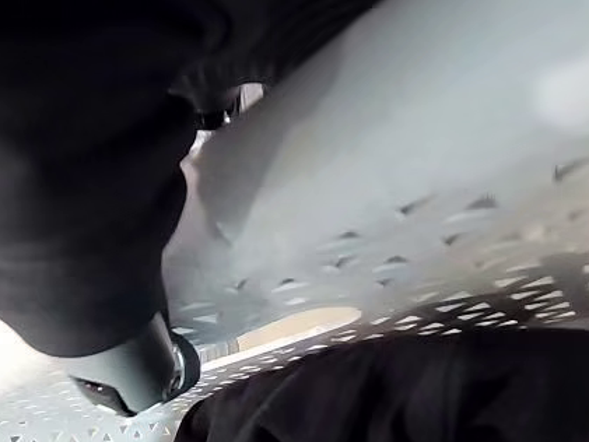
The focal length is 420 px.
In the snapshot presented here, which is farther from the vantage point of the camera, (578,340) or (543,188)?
(578,340)

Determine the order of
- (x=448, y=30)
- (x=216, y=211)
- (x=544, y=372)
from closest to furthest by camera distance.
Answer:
(x=448, y=30) < (x=216, y=211) < (x=544, y=372)

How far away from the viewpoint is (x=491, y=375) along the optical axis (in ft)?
0.42

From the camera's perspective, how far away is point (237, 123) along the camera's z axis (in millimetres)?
70

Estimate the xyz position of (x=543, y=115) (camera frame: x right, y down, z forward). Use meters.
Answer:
(0.033, -0.014, 0.060)

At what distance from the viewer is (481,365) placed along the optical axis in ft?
0.43

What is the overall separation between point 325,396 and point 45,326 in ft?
0.32

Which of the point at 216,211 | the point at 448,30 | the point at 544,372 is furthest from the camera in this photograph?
the point at 544,372

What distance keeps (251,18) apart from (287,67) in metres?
0.01

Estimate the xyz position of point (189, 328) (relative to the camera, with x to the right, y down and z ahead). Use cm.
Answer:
(-2.6, 2.7, 10.2)

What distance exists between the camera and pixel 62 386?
0.13 metres

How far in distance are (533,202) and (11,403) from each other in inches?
6.73

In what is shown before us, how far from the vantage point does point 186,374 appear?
99 mm

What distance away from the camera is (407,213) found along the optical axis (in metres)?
0.07

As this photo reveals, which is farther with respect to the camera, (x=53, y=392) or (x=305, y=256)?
(x=53, y=392)

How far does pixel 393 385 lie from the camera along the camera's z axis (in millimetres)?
133

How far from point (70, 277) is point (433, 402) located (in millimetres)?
113

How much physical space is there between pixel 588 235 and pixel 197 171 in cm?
7.9

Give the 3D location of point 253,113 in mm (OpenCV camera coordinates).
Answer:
(-6, -17, 69)

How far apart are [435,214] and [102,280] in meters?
0.06

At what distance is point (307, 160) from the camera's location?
0.07 m

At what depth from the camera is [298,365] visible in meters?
0.14

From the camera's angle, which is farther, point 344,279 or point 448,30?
point 344,279
